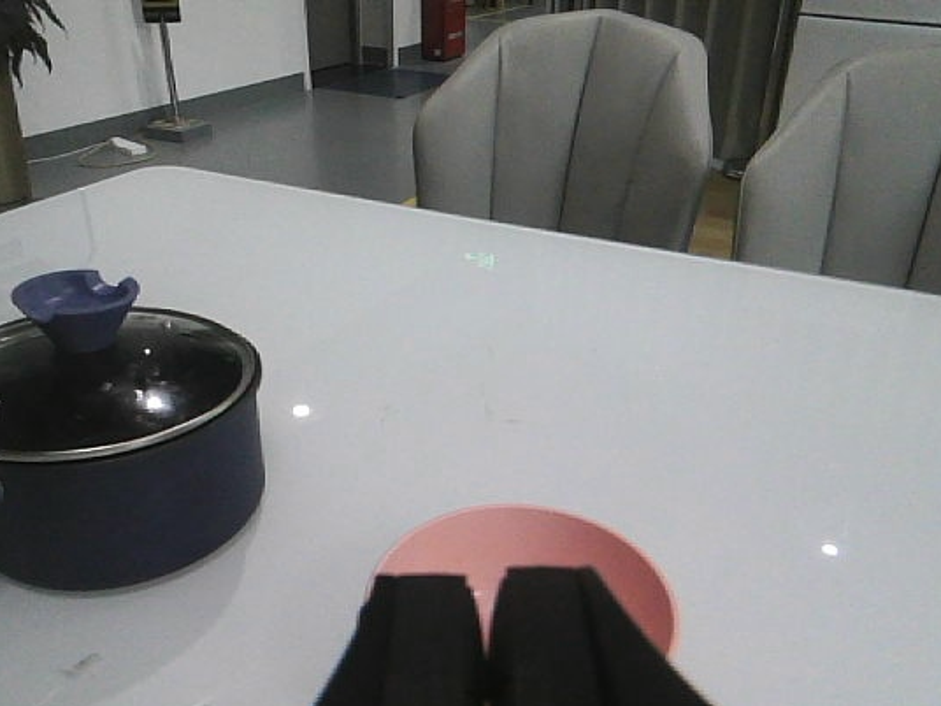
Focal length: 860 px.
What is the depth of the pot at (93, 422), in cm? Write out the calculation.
Physical size ~ 16.9 cm
Edge pixels: (86, 271), (86, 589)
Size in the image = 589 - 271 = 318 px
Depth = focal length * physical size / size in the image = 860 * 16.9 / 318 = 45.7 cm
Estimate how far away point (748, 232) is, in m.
1.197
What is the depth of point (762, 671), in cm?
41.7
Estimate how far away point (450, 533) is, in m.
0.421
